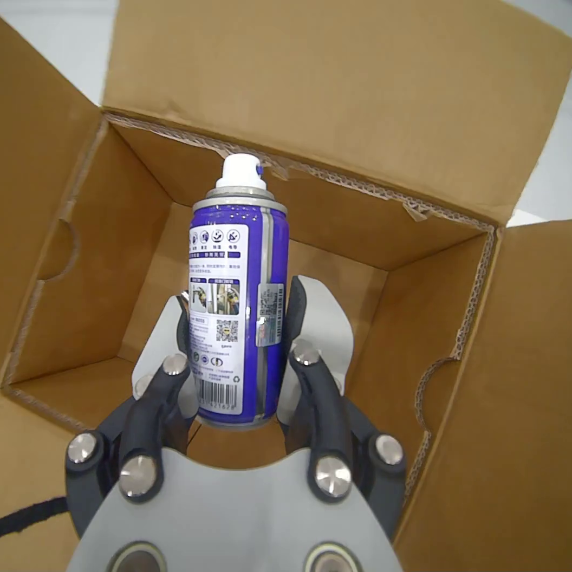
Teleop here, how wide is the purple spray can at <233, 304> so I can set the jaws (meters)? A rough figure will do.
0.04 m
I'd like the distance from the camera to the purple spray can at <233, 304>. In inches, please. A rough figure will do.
4 in
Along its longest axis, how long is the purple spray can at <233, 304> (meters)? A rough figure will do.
0.11 m
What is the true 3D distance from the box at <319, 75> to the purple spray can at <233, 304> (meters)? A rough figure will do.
0.16 m
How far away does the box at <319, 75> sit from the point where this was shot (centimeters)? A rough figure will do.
16 cm
